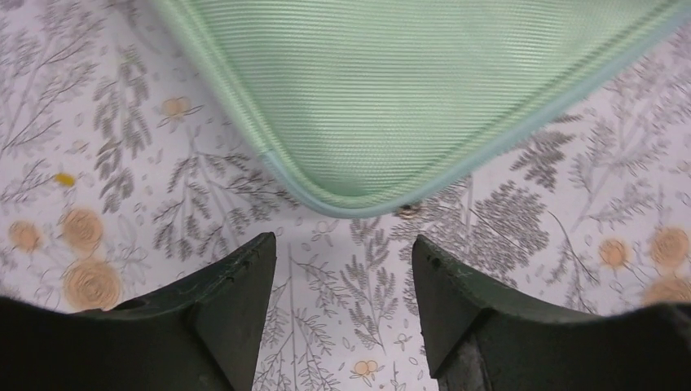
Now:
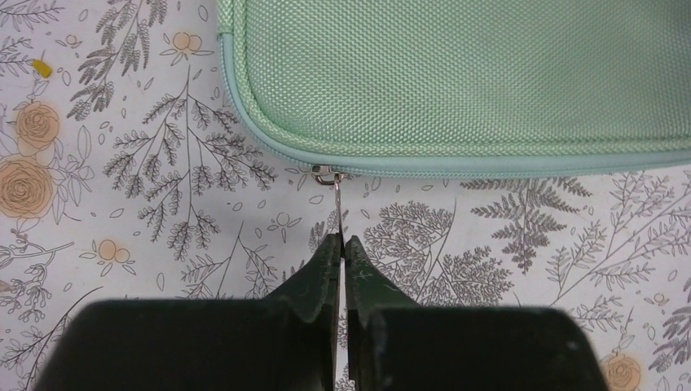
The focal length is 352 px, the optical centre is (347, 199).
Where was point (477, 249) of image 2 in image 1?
[502, 186]
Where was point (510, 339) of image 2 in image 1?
on the gripper
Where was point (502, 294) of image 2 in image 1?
[539, 217]
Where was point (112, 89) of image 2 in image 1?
[130, 173]
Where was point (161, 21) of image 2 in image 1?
[147, 97]
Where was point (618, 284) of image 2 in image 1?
[641, 167]
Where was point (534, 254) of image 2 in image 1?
[554, 171]
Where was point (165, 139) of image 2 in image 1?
[193, 199]
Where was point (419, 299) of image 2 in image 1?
[467, 249]
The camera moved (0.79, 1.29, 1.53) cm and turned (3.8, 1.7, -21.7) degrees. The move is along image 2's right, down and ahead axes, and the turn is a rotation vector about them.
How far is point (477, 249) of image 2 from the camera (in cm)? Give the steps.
Match in image 1: (502, 186)
Lens distortion: small
Corrected for the turn = (502, 186) rotated by (-3.8, -1.7, 21.7) degrees = (480, 265)
Parallax in y = 265 − 249 = 16 px
Pixels from centre = 265 − 199 = 66 px
Depth = (focal length × move down − pixels from centre × move ahead) / parallax = (352 × 1.29 − 66 × 1.53) / 16 = (454.08 − 100.98) / 16 = 353.1 / 16 = 22.1 cm
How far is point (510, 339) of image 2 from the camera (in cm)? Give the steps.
Match in image 1: it moves with the camera, so can't triangulate
Depth by eye ≈ 3.2 cm
